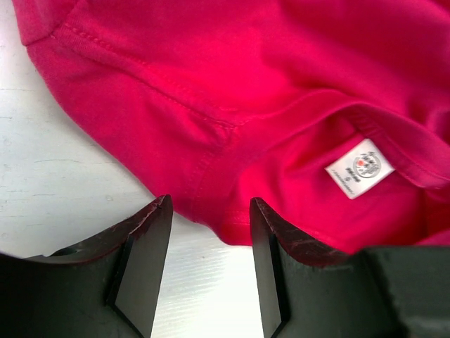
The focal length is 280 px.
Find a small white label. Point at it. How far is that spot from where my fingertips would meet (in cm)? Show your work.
Where the fingertips would meet: pixel (209, 202), depth ≈ 14.9 cm
Small white label: pixel (363, 167), depth ≈ 17.3 cm
Forward = object depth − fingertip depth = 17.3 − 14.9 = 2.4 cm
Right of the fingertips ≈ 9.6 cm
Down from the fingertips ≈ -2.0 cm
Straight-line distance = √(forward² + right² + down²) = √(2.4² + 9.6² + (-2.0)²) = 10.1 cm
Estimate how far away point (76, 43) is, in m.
0.106
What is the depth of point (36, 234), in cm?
15.0
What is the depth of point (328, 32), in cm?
14.2
